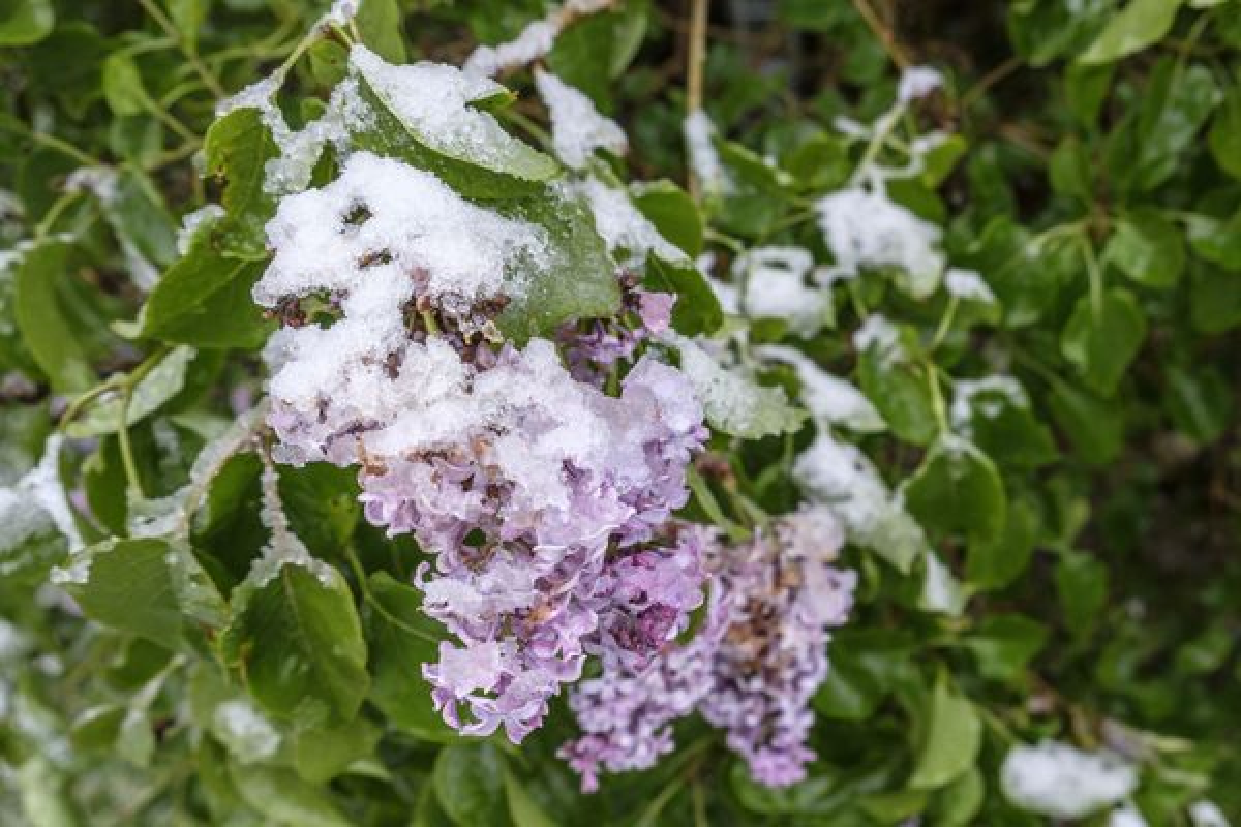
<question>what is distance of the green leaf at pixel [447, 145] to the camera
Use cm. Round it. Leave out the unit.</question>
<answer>50</answer>
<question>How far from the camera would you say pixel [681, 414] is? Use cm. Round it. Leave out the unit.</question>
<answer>51</answer>
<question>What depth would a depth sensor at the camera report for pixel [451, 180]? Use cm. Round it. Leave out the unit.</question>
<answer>51</answer>
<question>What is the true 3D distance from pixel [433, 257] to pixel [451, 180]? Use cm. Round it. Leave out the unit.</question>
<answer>3</answer>
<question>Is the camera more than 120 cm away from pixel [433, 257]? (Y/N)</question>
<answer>N</answer>
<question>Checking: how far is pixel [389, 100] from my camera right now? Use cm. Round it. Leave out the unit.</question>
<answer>50</answer>
